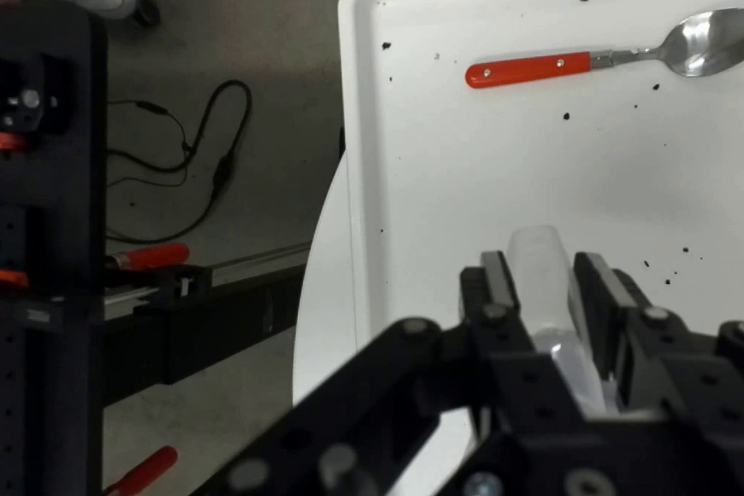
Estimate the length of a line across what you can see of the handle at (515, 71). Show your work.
Real span ~ 8.6 cm
Edges: (465, 78), (589, 61)
Span in pixels = sqrt((589 - 465)**2 + (78 - 61)**2) = 125 px
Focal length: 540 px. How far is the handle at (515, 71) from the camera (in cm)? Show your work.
Depth = focal length * real span / span in pixels = 540 * 8.6 / 125 = 37.2 cm
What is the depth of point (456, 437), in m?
0.415
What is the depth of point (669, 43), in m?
0.359
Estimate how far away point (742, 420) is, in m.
0.088
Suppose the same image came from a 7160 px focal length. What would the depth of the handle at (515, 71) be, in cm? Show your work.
Depth = focal length * real span / span in pixels = 7160 * 8.6 / 125 = 492.6 cm
